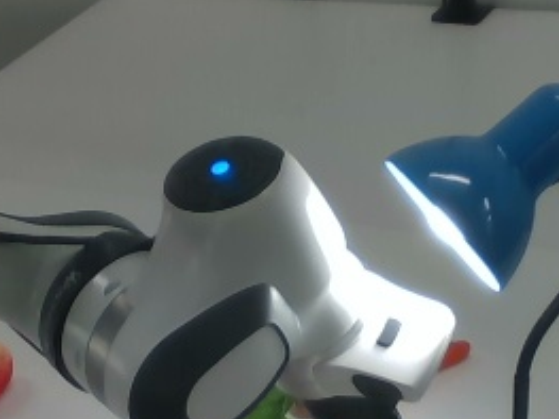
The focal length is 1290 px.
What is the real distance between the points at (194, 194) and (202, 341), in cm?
8.1
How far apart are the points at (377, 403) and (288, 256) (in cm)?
16.5
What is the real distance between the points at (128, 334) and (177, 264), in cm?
4.8
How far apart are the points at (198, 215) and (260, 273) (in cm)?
4.9
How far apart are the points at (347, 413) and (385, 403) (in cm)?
2.8
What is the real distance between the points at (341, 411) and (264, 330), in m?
0.144
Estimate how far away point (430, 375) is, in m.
0.792
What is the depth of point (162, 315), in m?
0.711
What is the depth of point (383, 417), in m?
0.865
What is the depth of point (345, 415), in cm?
85.2
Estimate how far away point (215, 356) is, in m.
0.710
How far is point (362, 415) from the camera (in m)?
0.854
